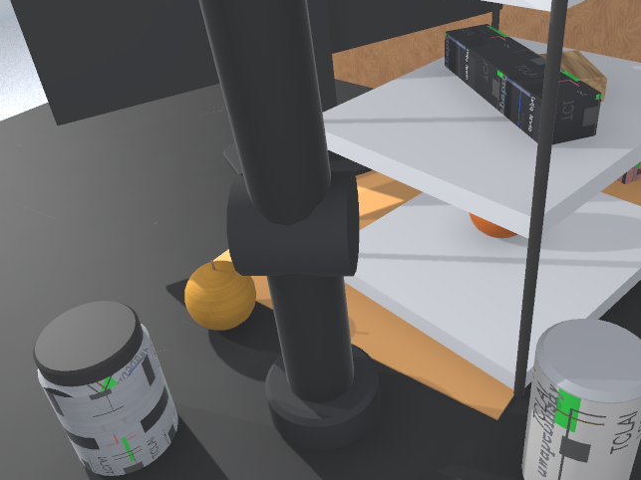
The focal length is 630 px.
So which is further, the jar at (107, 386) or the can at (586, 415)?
The jar.
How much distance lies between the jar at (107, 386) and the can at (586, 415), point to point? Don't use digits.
Three hundred millimetres.
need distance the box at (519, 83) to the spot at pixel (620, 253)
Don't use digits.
Two hundred fourteen millimetres.
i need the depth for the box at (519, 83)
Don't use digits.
Four hundred ninety-three millimetres.
